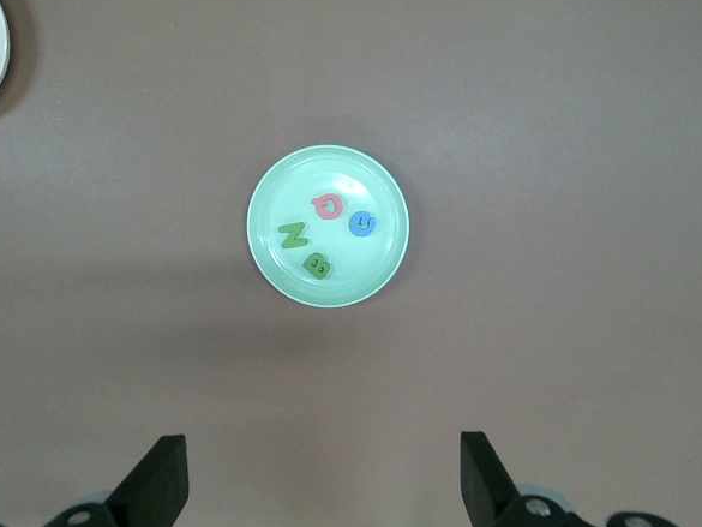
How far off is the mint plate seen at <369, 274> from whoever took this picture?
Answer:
Approx. 58.8 centimetres.
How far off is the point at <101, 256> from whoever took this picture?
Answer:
Approx. 60.6 centimetres.
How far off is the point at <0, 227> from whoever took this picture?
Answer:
Approx. 60.5 centimetres.
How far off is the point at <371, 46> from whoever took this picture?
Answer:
Approx. 55.9 centimetres.
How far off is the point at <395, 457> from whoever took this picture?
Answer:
Approx. 63.2 centimetres.
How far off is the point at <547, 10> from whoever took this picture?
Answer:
Approx. 54.7 centimetres.
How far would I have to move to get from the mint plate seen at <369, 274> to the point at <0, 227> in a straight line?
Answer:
Approx. 48.5 centimetres.
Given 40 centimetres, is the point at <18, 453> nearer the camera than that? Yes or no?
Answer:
No.
